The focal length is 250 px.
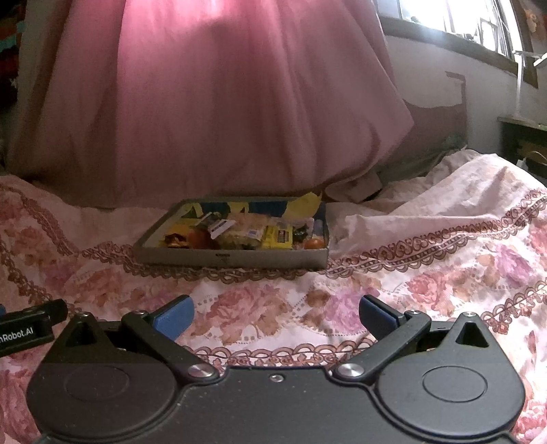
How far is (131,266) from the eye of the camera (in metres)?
0.445

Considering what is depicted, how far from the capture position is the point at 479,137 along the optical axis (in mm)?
689

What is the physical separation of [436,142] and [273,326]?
0.812 metres

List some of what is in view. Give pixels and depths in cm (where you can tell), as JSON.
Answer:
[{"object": "window", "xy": [461, 24]}, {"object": "floral bedspread", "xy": [444, 259], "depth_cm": 36.3}, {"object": "shallow grey cardboard box", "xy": [232, 258], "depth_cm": 40.9}]

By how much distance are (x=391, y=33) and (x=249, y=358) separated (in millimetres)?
943

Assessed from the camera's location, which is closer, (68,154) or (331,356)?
(331,356)

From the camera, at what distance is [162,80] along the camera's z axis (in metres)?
0.601

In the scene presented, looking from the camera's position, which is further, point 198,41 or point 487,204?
point 198,41

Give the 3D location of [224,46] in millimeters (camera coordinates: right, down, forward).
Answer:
(-151, -553, 584)

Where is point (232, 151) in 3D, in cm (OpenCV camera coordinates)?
(-12.8, -24.5, 70.9)

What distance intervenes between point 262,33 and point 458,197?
1.925 feet

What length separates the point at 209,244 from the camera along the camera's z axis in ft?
1.437

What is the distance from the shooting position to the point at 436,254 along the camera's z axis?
0.373 meters

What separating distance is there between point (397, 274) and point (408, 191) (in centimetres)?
29.4

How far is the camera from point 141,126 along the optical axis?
0.662m

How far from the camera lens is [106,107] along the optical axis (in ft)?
2.142

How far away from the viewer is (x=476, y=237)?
347 mm

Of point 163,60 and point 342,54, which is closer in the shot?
point 342,54
